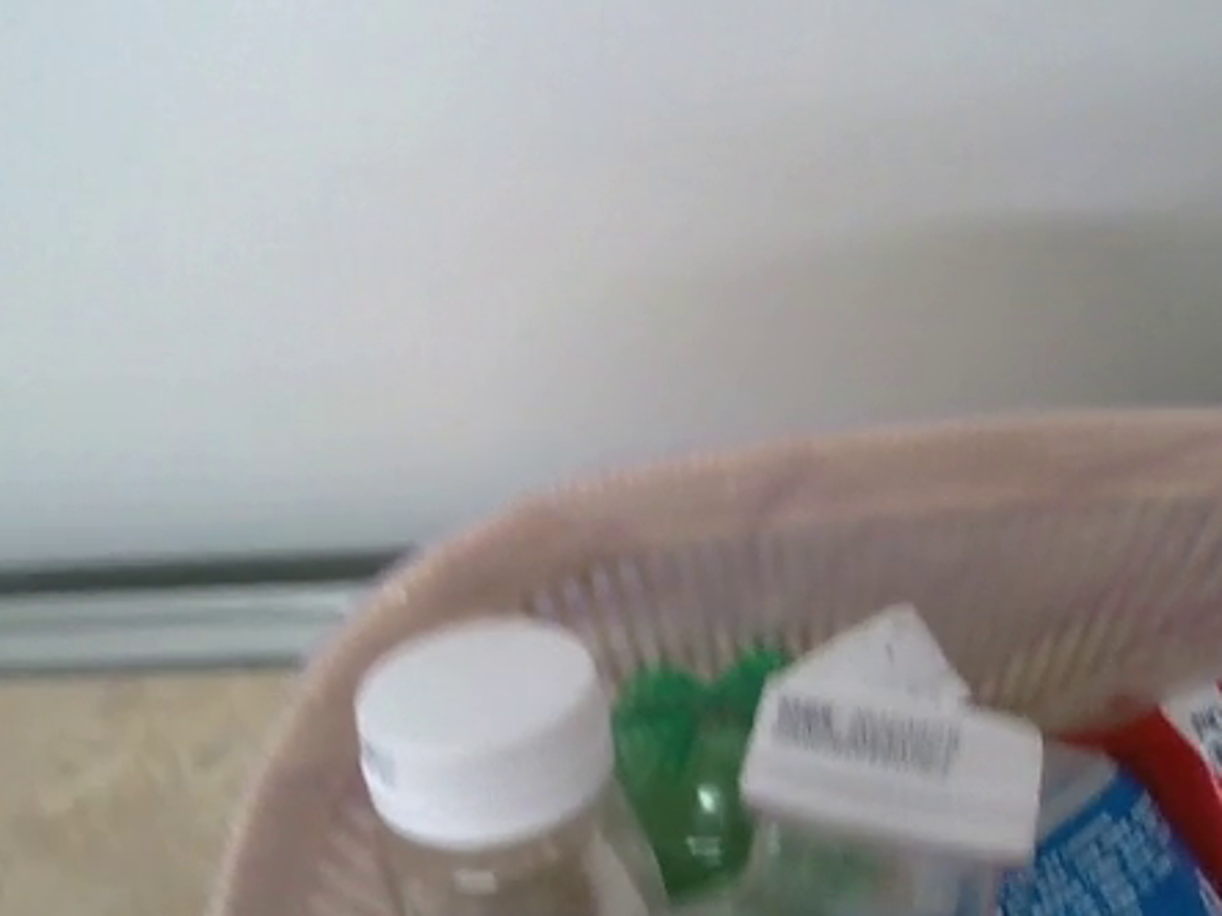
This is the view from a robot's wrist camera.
**For a two-finger grasp, how wide is the white cap at (481, 715)?**
1.5 inches

